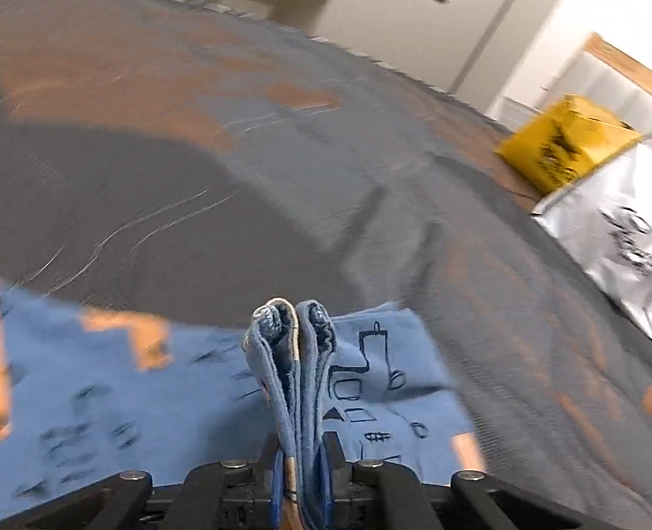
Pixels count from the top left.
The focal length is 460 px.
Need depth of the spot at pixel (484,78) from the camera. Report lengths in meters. 2.067 meters
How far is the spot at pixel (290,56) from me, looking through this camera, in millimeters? 934 millimeters
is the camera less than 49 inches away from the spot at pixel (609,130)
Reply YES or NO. YES
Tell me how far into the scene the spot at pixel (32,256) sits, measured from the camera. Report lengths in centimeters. 25.4 centimeters
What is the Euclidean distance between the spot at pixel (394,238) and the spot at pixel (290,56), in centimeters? 63.6 centimeters
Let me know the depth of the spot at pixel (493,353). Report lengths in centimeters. 41.2 centimeters
